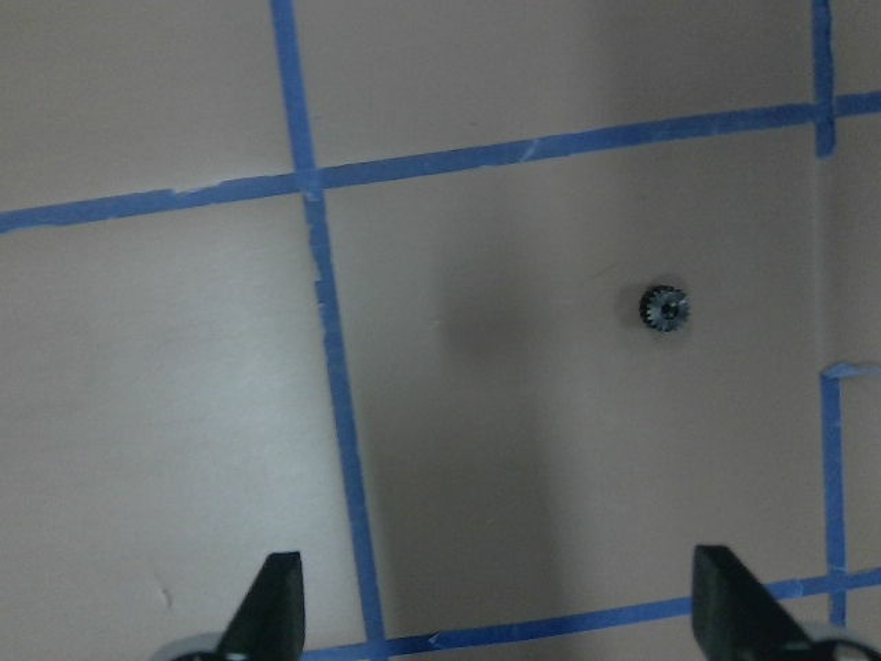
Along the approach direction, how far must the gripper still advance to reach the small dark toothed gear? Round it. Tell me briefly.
Estimated 15 centimeters.
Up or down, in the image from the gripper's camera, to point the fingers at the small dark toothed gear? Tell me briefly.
Go up to aim at the small dark toothed gear.
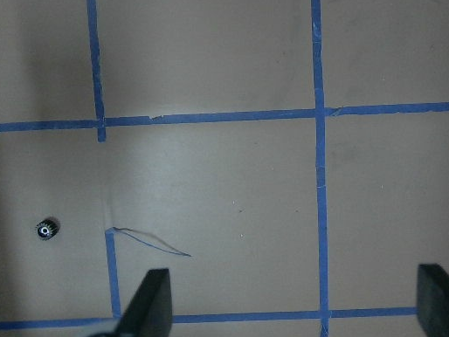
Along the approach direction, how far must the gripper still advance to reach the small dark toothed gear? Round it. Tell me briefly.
Estimated 30 centimeters.
